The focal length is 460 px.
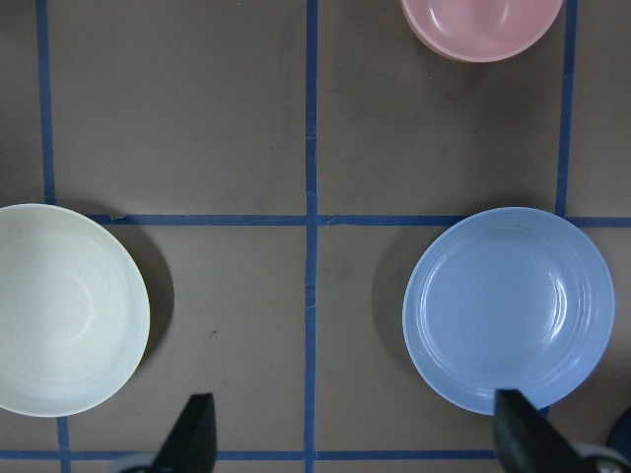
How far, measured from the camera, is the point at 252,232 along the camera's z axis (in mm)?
439

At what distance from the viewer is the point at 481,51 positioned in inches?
15.67

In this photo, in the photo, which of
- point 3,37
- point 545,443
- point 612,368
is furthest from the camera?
point 612,368

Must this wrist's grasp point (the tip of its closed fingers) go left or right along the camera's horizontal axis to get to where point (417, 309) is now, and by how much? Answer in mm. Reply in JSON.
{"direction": "right", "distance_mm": 84}

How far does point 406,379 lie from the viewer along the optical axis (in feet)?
1.504

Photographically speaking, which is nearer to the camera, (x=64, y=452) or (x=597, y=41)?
(x=597, y=41)

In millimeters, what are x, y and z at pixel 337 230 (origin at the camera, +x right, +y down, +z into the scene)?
(19, -6, 441)

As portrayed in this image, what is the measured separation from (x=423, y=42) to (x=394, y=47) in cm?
3.7

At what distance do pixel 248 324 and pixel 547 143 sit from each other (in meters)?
0.335

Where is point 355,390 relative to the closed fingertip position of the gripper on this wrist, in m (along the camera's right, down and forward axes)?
(0.026, 0.097, 0.298)

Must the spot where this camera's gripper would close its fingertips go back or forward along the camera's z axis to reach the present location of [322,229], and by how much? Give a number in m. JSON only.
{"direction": "forward", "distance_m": 0.280}

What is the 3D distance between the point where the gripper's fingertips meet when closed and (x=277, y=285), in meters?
0.290

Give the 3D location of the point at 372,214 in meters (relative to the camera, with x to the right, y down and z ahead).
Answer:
(0.052, -0.021, 0.440)

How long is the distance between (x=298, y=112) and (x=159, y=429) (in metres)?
0.341

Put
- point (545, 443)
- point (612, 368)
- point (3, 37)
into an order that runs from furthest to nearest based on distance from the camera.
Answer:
point (612, 368) → point (3, 37) → point (545, 443)

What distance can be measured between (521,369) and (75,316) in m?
0.437

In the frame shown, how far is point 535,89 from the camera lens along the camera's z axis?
0.429m

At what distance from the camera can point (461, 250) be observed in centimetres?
43.7

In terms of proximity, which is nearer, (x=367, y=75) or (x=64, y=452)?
(x=367, y=75)

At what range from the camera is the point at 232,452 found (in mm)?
464

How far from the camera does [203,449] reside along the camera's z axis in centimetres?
13.1

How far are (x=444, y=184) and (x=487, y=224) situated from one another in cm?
5.4

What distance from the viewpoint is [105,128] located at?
42.7 cm

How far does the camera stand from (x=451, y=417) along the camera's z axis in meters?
0.464

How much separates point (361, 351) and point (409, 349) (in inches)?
1.99

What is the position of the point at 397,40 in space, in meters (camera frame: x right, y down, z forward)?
(0.074, -0.180, 0.422)
